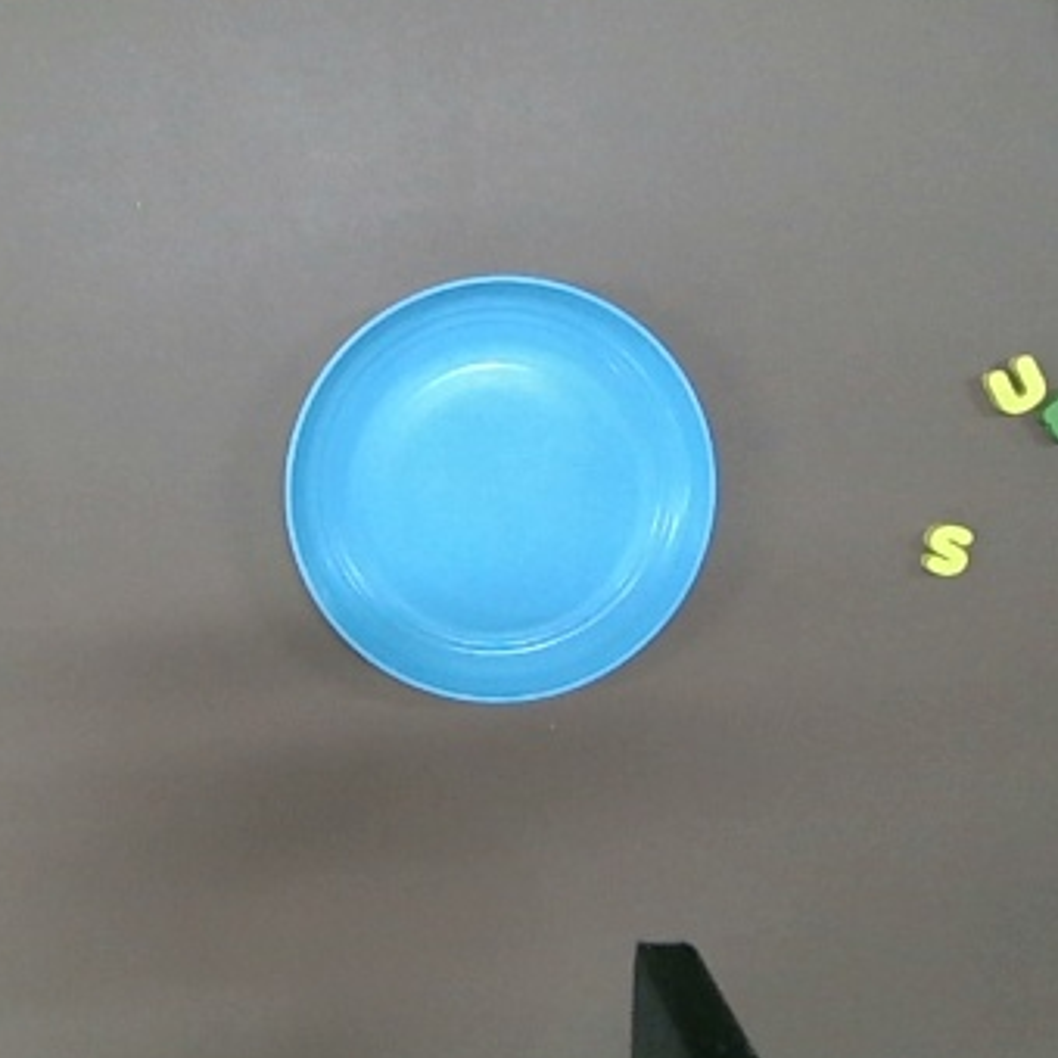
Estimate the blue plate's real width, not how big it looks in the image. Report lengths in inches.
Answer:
7.7 inches
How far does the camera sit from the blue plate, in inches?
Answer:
22.4 inches
